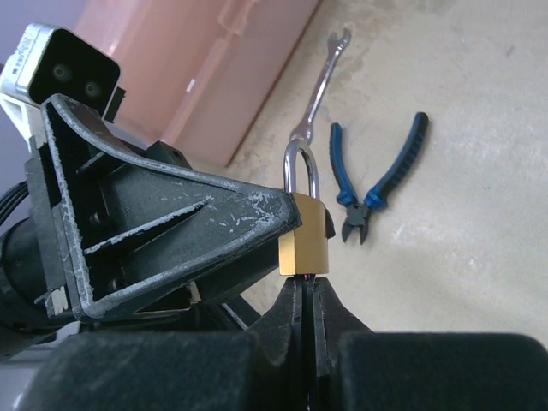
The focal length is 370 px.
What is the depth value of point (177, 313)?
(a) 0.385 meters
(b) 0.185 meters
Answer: b
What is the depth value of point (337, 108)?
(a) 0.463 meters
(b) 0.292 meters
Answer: a
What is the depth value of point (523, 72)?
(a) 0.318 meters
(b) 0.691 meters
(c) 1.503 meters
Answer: a
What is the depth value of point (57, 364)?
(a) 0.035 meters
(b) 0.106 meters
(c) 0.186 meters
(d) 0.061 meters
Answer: a
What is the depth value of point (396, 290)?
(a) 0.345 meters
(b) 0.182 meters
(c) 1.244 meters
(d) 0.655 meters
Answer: a
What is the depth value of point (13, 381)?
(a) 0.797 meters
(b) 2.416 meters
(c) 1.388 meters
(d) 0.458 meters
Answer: a
